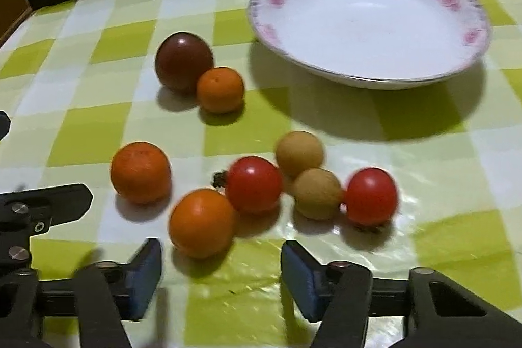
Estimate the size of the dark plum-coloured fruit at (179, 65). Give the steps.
Actual size ≈ 4.1 cm
Edges: (165, 87), (199, 37)
Size in the image = √((199 - 165)² + (87 - 37)²) = 60 px
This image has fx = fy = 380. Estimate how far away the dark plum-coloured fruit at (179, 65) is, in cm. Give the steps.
Depth = focal length · actual size / size in the image = 380 · 4.1 / 60 = 26.0 cm
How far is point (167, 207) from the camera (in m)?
0.21
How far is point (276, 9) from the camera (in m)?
0.28
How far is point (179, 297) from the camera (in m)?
0.17
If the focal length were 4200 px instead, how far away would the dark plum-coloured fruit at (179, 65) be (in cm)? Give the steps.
Depth = focal length · actual size / size in the image = 4200 · 4.1 / 60 = 287.0 cm
